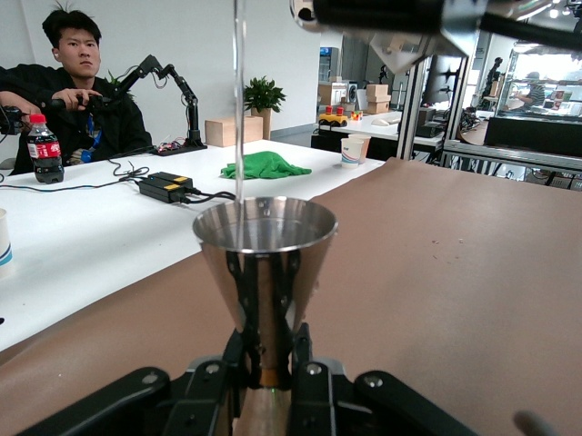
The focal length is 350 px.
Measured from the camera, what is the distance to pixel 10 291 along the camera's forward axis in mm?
443

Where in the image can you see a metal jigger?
(265, 246)

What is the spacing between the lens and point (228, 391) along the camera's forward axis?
11.7cm

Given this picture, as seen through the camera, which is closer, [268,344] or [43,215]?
[268,344]

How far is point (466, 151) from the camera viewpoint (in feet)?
5.113

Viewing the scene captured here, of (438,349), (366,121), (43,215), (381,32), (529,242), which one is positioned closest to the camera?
(381,32)

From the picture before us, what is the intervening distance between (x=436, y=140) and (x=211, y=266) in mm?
1764

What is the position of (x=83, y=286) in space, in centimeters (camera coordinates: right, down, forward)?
(-27.7, 8.5, 46.0)

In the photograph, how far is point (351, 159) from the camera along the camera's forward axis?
3.641 feet

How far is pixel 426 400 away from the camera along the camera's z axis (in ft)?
0.335

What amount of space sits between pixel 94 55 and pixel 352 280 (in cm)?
135.1

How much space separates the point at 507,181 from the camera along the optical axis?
101.0 cm

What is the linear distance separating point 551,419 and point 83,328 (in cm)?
45.8

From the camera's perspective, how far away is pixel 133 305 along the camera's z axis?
1.371 ft

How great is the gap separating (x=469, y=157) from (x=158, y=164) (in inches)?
51.04

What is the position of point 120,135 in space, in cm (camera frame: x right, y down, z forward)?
(-76.0, -37.8, 153.5)

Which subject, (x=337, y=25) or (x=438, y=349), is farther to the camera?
(x=438, y=349)

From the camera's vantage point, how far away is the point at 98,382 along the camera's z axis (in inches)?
12.36
